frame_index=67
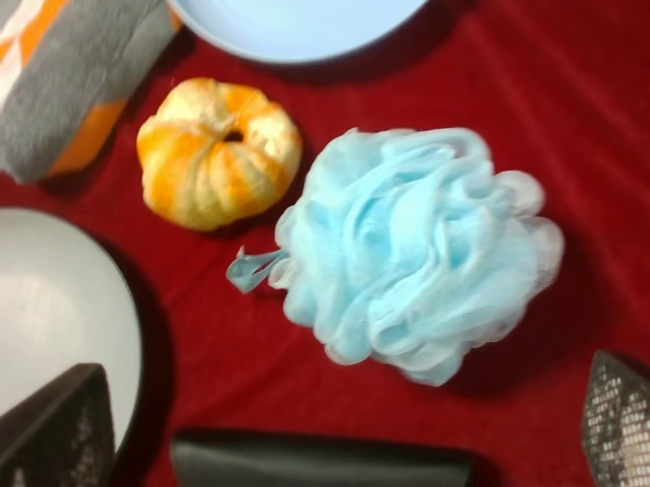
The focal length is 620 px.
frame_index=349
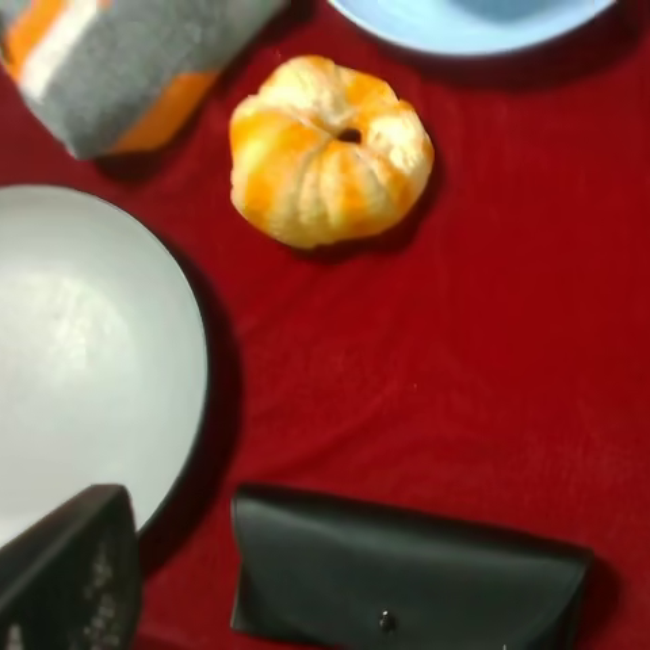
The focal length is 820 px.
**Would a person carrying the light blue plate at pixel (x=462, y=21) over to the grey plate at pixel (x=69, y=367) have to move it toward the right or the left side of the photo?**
Left.

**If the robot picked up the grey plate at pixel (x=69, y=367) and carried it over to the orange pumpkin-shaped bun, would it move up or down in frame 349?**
Up.

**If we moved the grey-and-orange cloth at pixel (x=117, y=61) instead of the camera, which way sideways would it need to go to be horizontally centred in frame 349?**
Right.

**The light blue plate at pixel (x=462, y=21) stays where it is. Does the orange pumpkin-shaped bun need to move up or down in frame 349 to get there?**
Up.

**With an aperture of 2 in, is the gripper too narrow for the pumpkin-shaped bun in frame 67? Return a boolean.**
True

